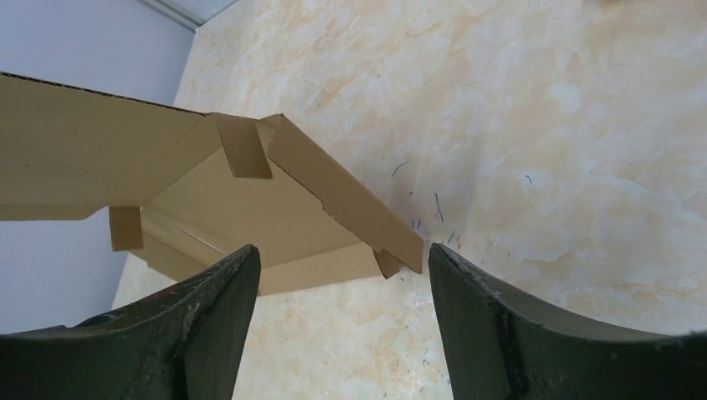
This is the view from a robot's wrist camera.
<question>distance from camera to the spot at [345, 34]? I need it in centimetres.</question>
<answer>41.3</answer>
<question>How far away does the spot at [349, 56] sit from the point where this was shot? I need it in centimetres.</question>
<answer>39.8</answer>
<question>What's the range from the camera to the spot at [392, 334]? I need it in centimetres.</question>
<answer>27.2</answer>
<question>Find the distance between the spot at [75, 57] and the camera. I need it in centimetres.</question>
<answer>71.8</answer>
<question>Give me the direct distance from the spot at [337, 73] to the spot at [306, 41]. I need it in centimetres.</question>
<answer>10.5</answer>
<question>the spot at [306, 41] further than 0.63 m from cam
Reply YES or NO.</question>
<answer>NO</answer>
